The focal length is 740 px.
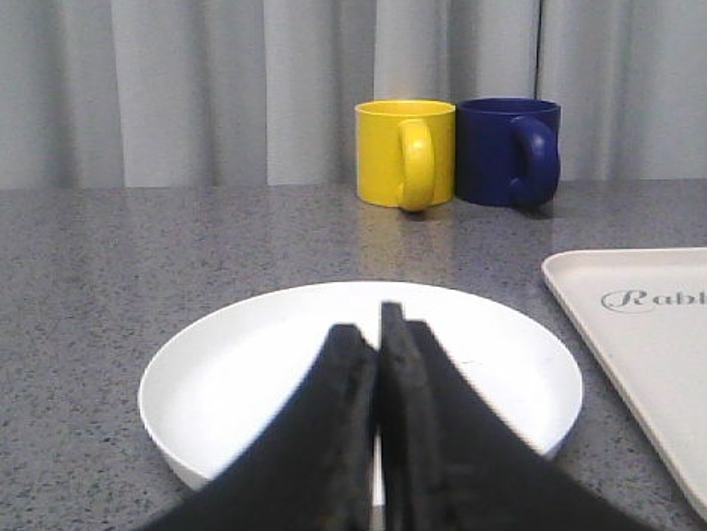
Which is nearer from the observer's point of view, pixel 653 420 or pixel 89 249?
pixel 653 420

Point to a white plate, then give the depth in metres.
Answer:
(255, 371), 0.364 metres

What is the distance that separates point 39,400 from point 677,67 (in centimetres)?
59.8

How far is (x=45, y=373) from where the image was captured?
1.220ft

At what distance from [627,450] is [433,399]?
23.4 centimetres

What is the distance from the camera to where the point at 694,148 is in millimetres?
695

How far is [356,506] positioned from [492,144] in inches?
21.76

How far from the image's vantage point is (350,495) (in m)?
0.08

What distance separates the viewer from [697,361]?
0.36 m

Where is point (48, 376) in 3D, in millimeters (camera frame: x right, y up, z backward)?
(-146, -53, -369)

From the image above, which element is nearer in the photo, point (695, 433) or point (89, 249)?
point (695, 433)

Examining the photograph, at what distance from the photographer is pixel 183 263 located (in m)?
0.52

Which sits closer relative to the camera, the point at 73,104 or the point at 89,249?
the point at 89,249

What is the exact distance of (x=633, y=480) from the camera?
0.923ft

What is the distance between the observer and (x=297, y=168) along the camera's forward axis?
70.9 cm

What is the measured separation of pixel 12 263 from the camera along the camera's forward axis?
52.2 cm

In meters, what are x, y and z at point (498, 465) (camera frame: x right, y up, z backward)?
(0.015, -0.020, -0.077)

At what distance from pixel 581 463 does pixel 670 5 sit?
516mm
